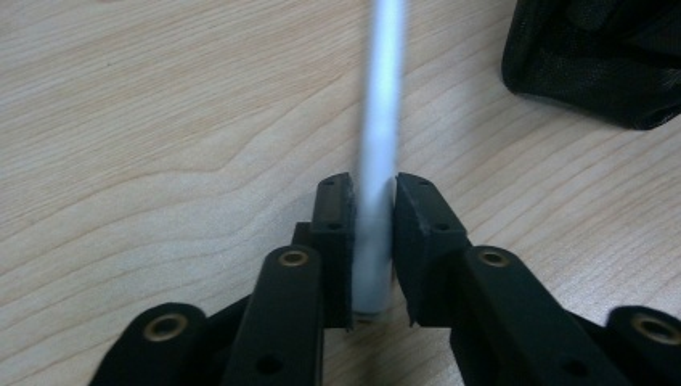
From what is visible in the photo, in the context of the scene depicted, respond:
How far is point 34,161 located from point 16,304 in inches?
2.10

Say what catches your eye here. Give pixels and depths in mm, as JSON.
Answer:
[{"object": "pen", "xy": [379, 121], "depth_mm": 105}, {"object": "pouch", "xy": [599, 57], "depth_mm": 98}]

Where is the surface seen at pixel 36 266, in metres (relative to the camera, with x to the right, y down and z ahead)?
(-0.103, 0.025, 0.117)

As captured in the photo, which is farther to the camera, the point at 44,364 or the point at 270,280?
the point at 44,364

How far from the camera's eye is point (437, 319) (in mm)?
80

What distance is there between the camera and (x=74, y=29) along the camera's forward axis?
6.16 inches

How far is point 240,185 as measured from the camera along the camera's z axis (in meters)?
0.123

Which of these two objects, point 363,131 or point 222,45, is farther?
point 222,45

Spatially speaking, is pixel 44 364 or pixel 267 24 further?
pixel 267 24

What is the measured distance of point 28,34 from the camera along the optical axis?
157mm

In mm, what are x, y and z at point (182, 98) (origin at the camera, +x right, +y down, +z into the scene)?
(-63, -38, 138)

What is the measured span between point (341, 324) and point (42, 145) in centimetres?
13.7

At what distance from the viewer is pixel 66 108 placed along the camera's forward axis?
0.460 ft

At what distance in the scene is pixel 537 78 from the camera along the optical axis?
0.382 ft

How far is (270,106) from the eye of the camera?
0.134 m

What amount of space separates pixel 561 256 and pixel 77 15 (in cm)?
22.1

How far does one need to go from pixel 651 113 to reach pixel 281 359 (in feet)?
0.439

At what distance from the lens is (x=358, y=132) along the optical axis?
0.126 meters
